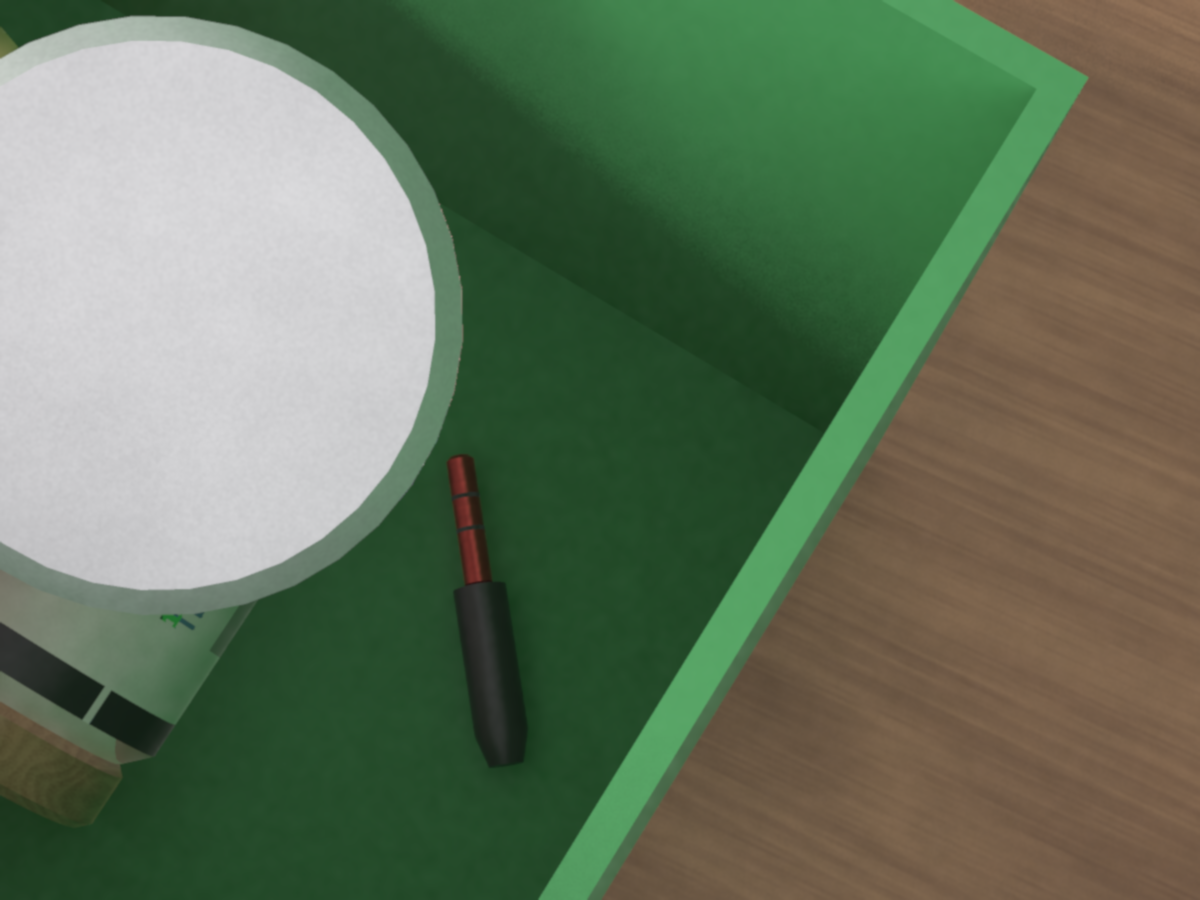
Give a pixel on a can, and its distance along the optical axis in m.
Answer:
[207,316], 0.303 m

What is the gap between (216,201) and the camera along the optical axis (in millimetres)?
302

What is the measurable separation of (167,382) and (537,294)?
20.1 centimetres

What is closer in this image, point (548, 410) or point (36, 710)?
point (36, 710)

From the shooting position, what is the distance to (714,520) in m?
0.485

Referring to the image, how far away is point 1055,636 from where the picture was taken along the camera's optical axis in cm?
48.2

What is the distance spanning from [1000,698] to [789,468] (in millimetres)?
69

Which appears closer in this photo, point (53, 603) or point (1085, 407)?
point (53, 603)

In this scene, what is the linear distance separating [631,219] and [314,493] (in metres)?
0.140

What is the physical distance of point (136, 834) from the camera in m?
0.470

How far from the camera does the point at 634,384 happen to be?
0.491 metres

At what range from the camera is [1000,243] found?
501mm

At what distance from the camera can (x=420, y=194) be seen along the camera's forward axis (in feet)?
1.007

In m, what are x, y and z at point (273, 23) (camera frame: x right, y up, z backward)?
(-0.068, 0.088, -0.446)

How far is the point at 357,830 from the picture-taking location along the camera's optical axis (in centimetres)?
47.0

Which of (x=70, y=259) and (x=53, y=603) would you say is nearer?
(x=70, y=259)

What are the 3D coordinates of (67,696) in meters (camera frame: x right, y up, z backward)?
(-0.101, -0.047, -0.410)

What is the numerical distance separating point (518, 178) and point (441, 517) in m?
0.084
